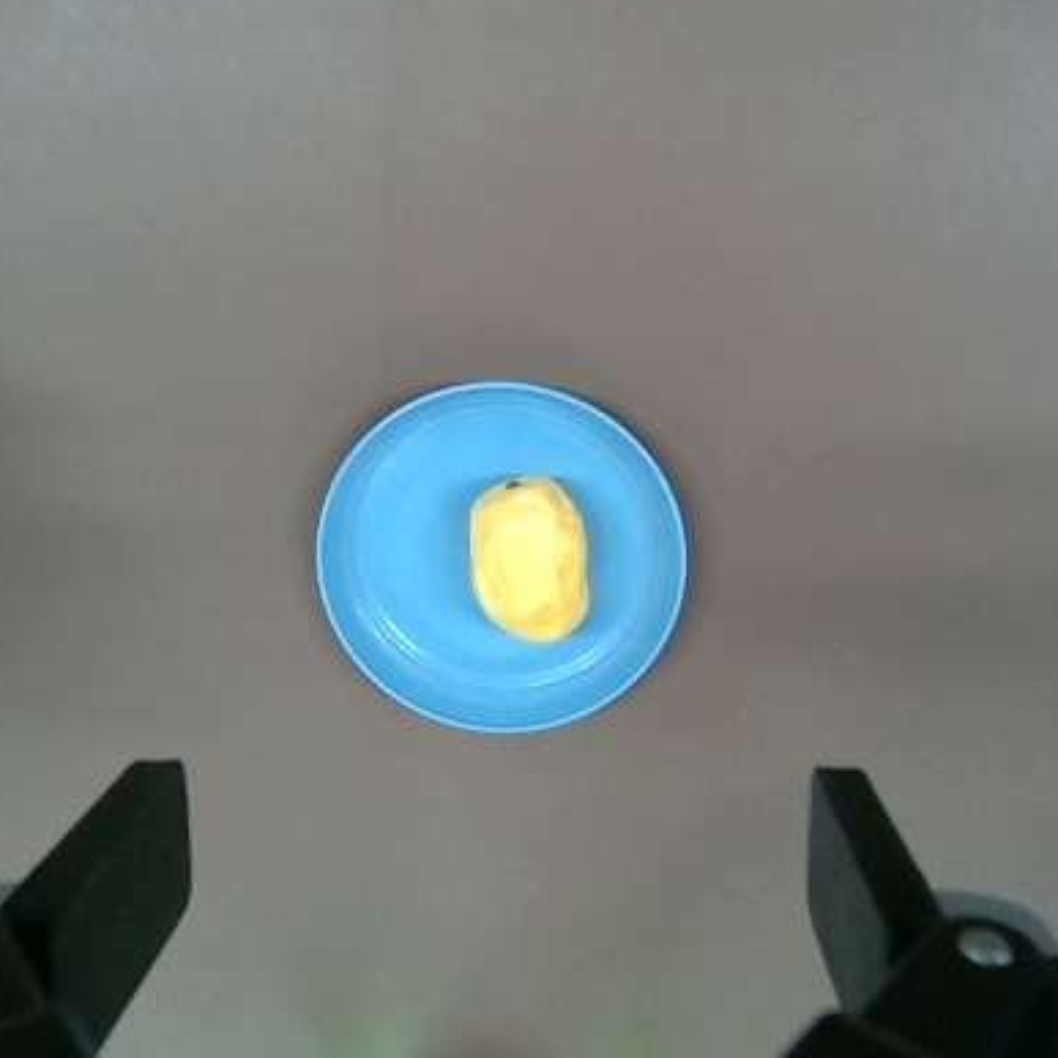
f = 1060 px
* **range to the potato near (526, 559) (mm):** 542
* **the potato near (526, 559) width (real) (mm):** 59
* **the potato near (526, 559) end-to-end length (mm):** 87
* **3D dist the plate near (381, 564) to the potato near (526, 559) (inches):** 4
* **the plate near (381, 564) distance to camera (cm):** 59
